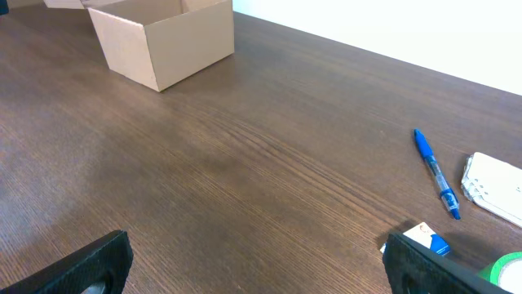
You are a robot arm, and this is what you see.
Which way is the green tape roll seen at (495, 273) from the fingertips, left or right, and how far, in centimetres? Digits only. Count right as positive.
16.7
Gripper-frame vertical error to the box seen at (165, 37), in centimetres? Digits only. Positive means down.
-5.6
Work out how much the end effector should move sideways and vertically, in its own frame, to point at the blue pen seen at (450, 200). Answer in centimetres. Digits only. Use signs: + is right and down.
[20.4, 9.8]
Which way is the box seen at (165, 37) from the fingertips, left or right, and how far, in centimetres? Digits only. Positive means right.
-13.9
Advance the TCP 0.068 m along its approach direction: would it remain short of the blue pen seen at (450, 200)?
Yes.
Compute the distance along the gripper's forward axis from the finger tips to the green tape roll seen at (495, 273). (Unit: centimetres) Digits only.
6.2
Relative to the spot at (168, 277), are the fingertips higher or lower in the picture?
Higher.
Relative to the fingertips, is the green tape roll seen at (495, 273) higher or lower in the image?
Lower.
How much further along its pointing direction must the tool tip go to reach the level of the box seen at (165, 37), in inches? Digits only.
13.6
